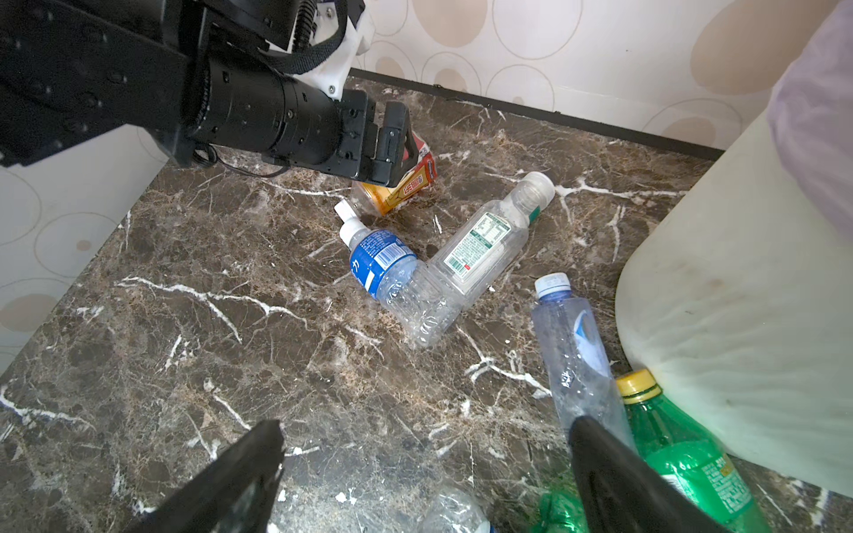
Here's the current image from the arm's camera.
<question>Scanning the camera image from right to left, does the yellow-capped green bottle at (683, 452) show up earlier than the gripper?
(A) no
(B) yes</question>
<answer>(B)</answer>
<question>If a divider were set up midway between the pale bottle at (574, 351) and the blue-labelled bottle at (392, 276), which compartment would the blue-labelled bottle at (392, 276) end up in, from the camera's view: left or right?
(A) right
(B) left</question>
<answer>(B)</answer>
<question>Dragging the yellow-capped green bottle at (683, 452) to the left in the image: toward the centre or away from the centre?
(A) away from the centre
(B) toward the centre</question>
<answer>(B)</answer>
